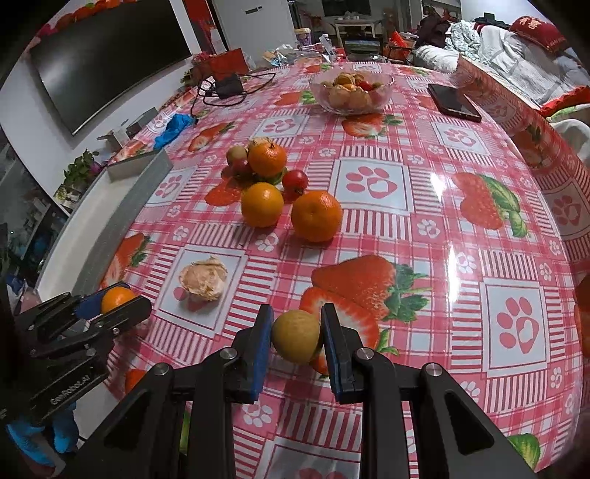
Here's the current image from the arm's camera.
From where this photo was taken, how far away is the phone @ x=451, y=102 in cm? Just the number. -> 25.9
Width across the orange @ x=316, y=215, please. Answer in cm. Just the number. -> 3.5
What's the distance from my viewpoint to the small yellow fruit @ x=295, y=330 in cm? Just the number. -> 9.8
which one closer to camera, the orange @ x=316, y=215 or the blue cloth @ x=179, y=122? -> orange
